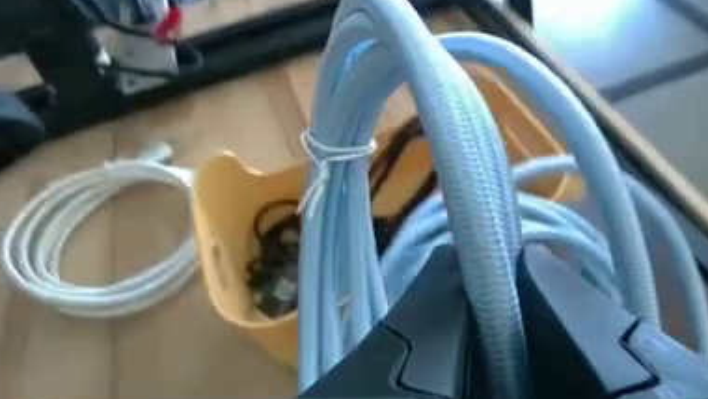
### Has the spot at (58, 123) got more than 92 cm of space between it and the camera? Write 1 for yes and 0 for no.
0

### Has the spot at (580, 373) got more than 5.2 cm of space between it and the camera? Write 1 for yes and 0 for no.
1

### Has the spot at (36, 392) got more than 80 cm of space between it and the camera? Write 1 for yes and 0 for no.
0

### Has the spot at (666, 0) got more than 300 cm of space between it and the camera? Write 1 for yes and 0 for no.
0

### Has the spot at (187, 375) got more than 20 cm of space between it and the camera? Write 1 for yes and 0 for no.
1

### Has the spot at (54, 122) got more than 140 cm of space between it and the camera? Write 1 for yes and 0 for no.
0

